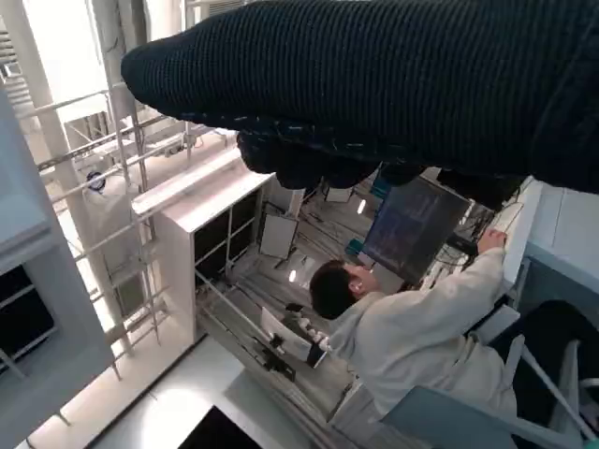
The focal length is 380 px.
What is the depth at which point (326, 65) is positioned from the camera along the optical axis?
0.219 feet

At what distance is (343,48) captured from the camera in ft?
0.214

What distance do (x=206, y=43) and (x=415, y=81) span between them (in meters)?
0.044

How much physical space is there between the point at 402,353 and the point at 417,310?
0.132m

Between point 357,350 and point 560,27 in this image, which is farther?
point 357,350

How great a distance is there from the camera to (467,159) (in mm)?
64

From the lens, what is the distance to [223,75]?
7.7cm

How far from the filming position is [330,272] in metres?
1.212

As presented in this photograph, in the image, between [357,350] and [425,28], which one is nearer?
[425,28]

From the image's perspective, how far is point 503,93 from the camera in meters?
0.057

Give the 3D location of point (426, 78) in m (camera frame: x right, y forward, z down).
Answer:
(0.021, 0.061, -0.024)

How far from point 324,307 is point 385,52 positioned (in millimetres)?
1178

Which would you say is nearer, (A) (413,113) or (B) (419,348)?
(A) (413,113)

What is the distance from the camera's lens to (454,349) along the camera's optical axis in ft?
3.420

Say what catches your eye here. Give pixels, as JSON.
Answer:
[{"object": "dark screen", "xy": [412, 229]}]

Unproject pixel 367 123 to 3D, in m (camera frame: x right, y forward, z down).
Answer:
(0.013, 0.069, -0.018)

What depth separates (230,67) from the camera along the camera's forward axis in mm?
76
